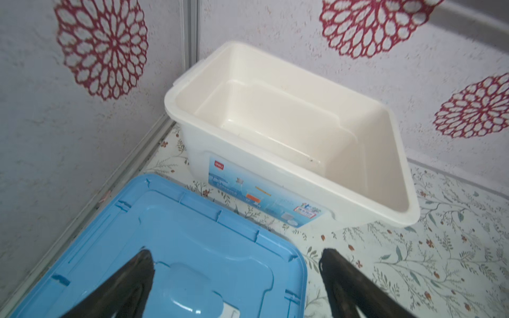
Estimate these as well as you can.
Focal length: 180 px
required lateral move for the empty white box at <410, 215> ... Right.
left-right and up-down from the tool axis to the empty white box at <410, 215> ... Right by 18.5 centimetres and down by 4.9 centimetres.
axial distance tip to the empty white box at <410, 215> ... 8.0 centimetres.
